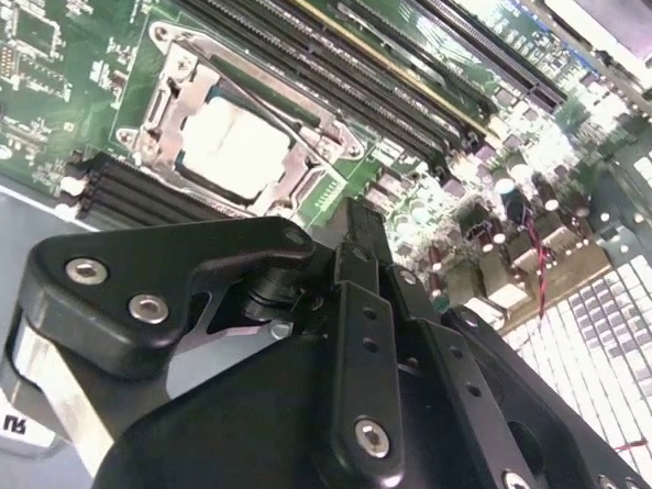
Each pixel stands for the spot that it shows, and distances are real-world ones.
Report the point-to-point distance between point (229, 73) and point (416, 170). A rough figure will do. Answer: 10 centimetres
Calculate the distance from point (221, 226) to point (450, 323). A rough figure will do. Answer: 6 centimetres
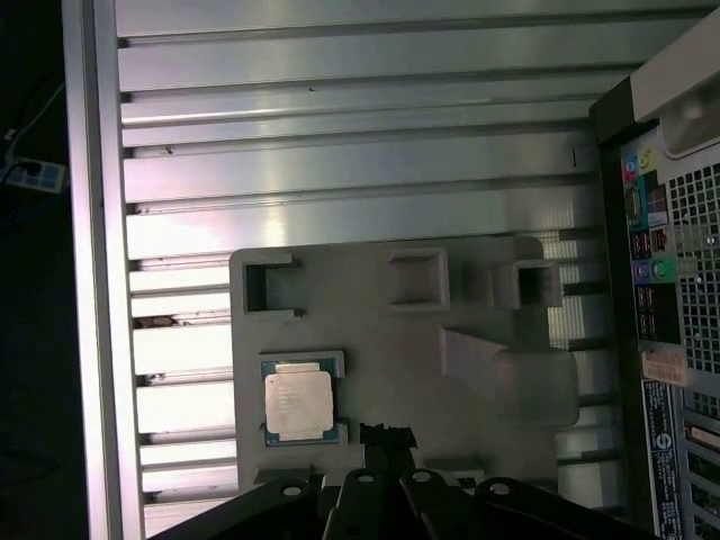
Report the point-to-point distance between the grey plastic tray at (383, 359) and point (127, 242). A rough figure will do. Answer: 19 centimetres
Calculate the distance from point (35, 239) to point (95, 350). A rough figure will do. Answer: 103 centimetres
